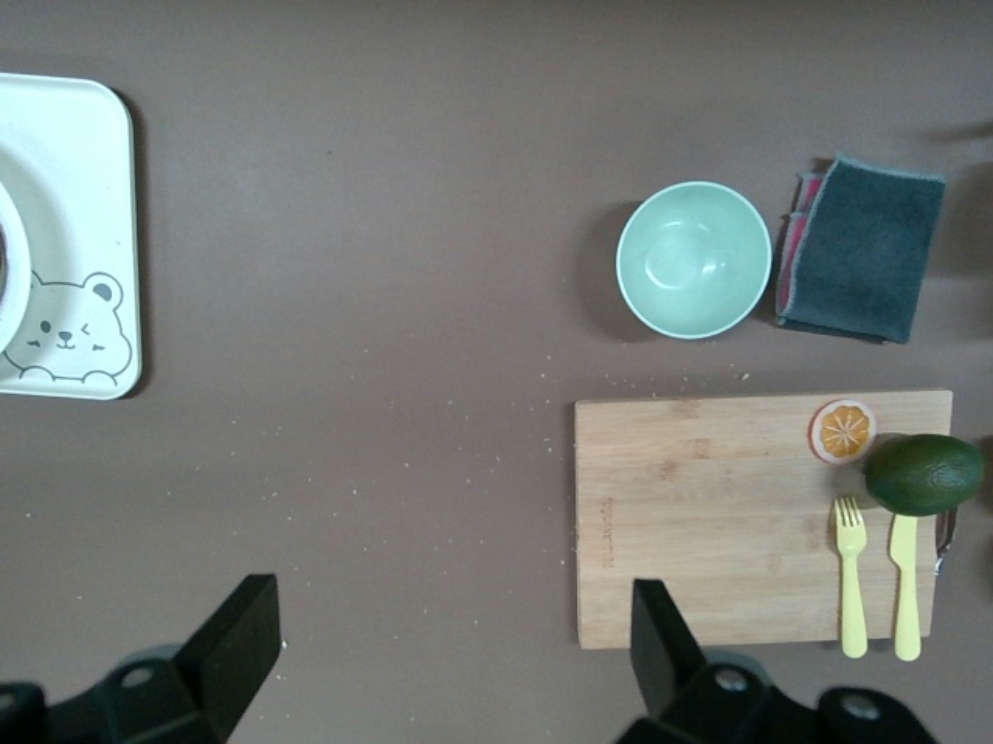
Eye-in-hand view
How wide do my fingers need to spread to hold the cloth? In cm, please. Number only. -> 11.8
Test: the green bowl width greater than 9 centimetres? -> Yes
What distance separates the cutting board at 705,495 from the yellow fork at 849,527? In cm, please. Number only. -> 13.0
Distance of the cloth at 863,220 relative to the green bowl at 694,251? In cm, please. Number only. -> 14.0
